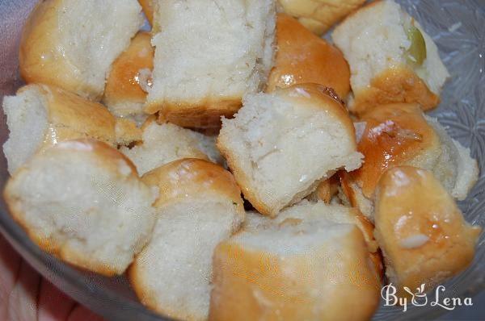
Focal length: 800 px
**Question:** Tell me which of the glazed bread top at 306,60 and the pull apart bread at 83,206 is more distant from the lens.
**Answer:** The glazed bread top is more distant.

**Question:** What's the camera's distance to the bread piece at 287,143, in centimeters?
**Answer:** I'd estimate 28.7 cm.

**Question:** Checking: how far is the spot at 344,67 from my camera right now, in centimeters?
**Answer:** Roughly 33.2 cm from the viewpoint.

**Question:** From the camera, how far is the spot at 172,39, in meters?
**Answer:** 0.305 m, roughly.

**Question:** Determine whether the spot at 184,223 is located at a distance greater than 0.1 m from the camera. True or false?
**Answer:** true

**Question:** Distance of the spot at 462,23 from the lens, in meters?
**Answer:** Estimated at 0.364 m.

